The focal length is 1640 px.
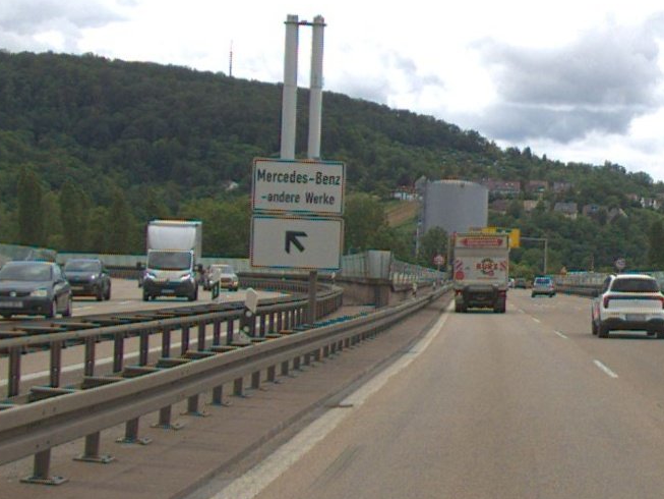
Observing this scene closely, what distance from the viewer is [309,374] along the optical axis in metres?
24.0

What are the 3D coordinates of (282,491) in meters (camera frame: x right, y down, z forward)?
(-0.35, 1.66, 12.03)

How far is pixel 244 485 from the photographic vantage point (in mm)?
12354

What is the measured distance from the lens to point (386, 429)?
1672 cm

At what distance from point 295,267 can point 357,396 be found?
817cm

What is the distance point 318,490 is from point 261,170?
57.4 feet

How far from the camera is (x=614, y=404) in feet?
64.2

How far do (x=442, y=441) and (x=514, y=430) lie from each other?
1.28 m

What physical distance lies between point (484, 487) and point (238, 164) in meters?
17.4

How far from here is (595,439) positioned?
1570 cm

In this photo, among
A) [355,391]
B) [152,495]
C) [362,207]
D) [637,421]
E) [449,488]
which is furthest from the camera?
[362,207]

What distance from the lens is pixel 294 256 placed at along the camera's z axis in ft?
95.9

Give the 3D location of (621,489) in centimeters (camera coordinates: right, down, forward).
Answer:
(215, 171, 1210)

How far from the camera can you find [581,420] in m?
17.8

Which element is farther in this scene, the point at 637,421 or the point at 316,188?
the point at 316,188

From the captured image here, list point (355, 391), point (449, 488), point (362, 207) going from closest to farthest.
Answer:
point (449, 488), point (355, 391), point (362, 207)

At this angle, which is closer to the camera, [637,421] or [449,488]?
[449,488]

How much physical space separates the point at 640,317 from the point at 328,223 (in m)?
15.7

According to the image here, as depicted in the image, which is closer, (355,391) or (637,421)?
(637,421)

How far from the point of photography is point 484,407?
19396mm

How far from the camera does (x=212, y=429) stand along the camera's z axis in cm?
1567

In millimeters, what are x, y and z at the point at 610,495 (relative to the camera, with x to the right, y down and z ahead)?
(2011, 1703, 11769)

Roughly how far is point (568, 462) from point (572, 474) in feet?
2.64
